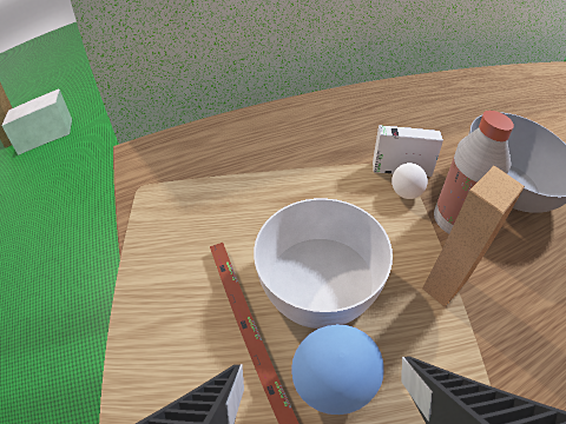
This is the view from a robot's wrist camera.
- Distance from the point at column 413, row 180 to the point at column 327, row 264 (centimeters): 13
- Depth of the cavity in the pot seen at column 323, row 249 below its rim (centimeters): 5
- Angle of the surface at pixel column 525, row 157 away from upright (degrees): 45
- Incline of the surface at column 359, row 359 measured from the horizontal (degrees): 21
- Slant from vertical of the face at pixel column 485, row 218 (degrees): 0
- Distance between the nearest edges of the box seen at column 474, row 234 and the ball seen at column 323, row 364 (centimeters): 9
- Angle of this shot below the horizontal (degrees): 48
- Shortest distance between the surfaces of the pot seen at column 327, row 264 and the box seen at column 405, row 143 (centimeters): 11
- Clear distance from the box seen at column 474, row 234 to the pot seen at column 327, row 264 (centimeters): 4
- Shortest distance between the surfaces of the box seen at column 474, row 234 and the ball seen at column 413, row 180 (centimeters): 8
